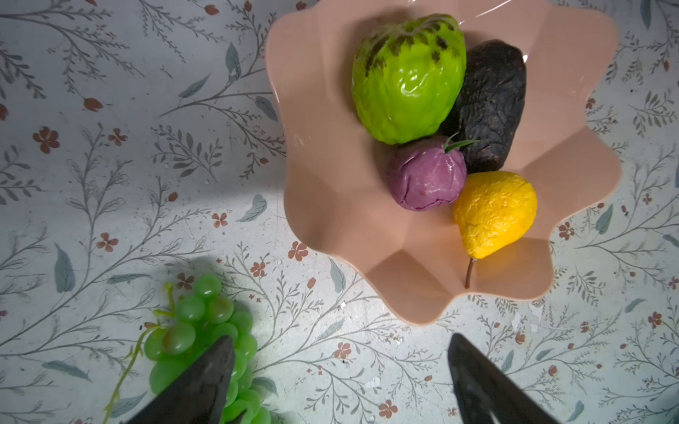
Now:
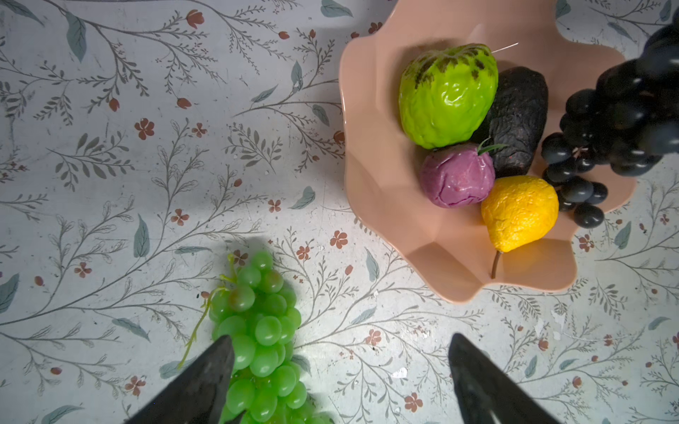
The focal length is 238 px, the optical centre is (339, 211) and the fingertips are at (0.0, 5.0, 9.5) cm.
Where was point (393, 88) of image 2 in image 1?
[346, 73]
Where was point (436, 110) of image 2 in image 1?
[392, 103]
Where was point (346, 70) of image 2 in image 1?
[275, 57]
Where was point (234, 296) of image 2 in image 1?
[169, 336]
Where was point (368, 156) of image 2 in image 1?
[318, 159]
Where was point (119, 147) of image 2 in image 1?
[17, 164]
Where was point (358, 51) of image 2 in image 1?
[290, 32]
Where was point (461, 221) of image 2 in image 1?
[432, 222]
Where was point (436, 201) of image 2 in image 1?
[403, 205]
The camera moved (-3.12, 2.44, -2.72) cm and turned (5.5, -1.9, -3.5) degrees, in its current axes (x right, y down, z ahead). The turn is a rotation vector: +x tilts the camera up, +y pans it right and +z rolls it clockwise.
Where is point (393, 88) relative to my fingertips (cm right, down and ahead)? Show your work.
In image 1: (346, 73)
Lens distortion: small
With the camera's turn undone = (346, 73) rotated by (-5.5, 1.9, 3.5) degrees = (361, 103)
Disparity in x = 361 - 393 = -32 px
Pixels from centre = 361 - 339 = 22 px
Depth = (focal length × move right - pixels from centre × move ahead) / disparity = (238 × (-3.12) - 22 × (-2.72)) / (-32) = (-742.56 - (-59.84)) / (-32) = -682.72 / (-32) = 21.3 cm
Right of the camera ≈ 4.9 cm
Down from the camera ≈ -10.3 cm
From the fingertips = (right, down, depth) - fingertips = (4.9, -10.3, 21.3) - (0.0, 5.0, 9.5) = (4.9, -15.3, 11.8) cm
If I closed now, would that point be between the fingertips? no
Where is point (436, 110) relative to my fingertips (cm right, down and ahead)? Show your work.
In image 1: (392, 103)
Lens distortion: small
With the camera's turn undone = (392, 103) rotated by (-5.5, 1.9, 3.5) degrees = (404, 132)
Disparity in x = 404 - 436 = -32 px
Pixels from centre = 404 - 339 = 65 px
Depth = (focal length × move right - pixels from centre × move ahead) / disparity = (238 × (-3.12) - 65 × (-2.72)) / (-32) = (-742.56 - (-176.8)) / (-32) = -565.76 / (-32) = 17.7 cm
Right of the camera ≈ 7.3 cm
Down from the camera ≈ -7.0 cm
From the fingertips = (right, down, depth) - fingertips = (7.3, -7.0, 17.7) - (0.0, 5.0, 9.5) = (7.3, -12.0, 8.2) cm
If I closed now, would that point be between the fingertips? no
